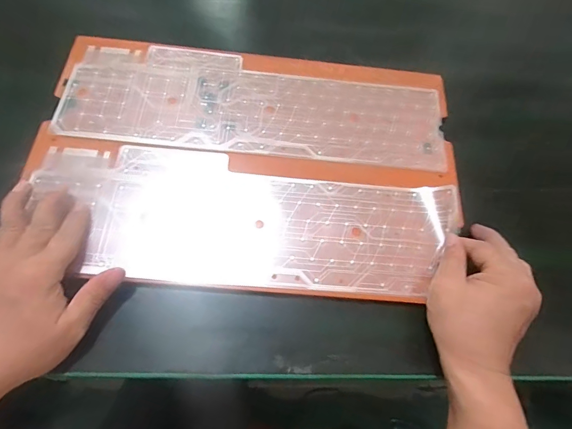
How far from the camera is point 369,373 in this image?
31.2 centimetres

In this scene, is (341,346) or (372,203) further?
(372,203)

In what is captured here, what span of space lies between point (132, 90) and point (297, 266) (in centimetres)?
25.9

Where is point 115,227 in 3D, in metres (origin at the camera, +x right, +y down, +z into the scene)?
(-0.155, 0.012, 0.326)

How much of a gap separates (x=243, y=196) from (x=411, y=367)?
0.216 metres

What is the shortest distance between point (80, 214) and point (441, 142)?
37.1 centimetres

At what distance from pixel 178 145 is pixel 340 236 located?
7.31 inches

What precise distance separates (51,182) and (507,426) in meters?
0.419

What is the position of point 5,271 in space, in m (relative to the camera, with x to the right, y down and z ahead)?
(-0.205, 0.042, 0.262)

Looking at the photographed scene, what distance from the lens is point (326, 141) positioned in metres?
0.381

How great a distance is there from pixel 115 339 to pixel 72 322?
4.5 centimetres

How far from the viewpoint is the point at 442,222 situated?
343 mm

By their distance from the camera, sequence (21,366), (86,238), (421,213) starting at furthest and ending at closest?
(421,213), (86,238), (21,366)

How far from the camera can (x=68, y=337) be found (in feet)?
0.903

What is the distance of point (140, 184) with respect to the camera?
1.128ft

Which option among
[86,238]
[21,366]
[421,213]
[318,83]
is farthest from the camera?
[318,83]

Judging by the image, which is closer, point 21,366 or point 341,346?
point 21,366

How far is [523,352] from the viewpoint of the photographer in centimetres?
35.0

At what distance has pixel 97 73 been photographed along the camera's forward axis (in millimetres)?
392

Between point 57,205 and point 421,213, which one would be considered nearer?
point 57,205

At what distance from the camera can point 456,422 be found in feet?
0.894

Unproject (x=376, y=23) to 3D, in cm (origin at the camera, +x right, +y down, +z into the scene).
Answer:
(14.2, -29.9, 56.1)

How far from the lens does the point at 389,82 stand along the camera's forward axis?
1.389 feet
